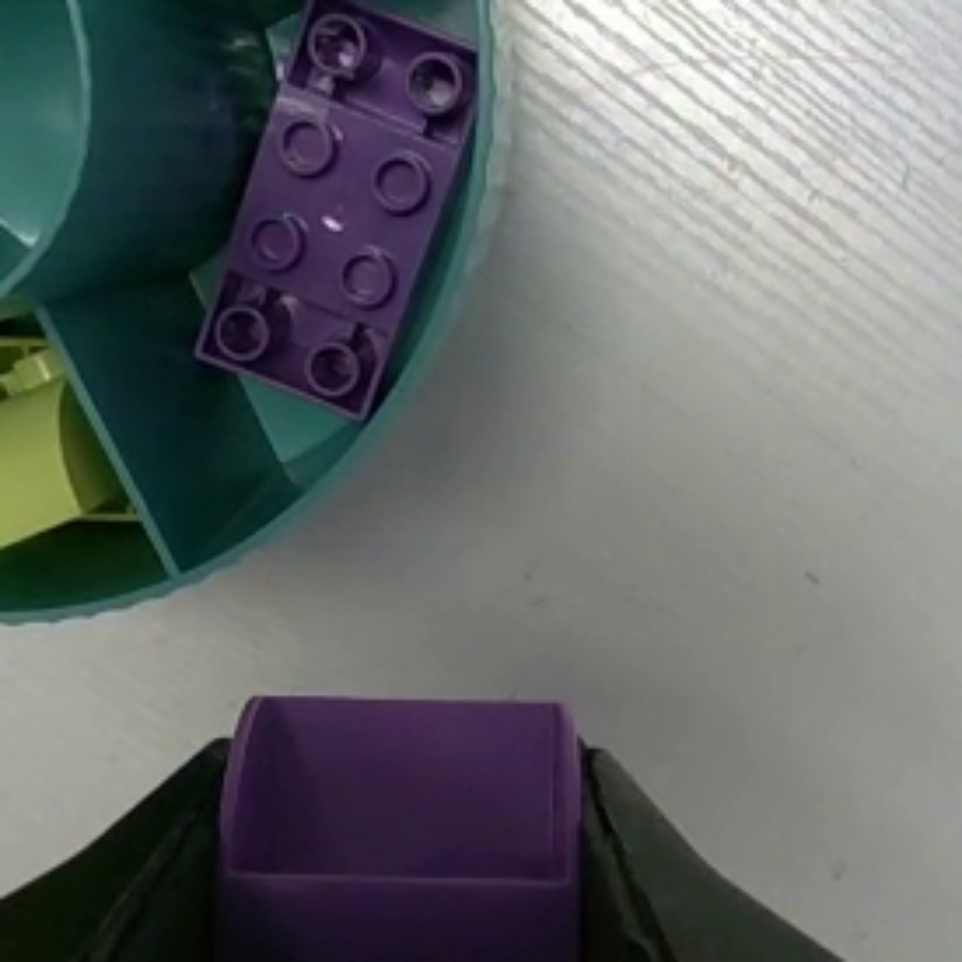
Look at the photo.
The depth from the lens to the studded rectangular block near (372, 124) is 19.8 cm.
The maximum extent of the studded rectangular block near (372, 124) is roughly 5.9 cm.
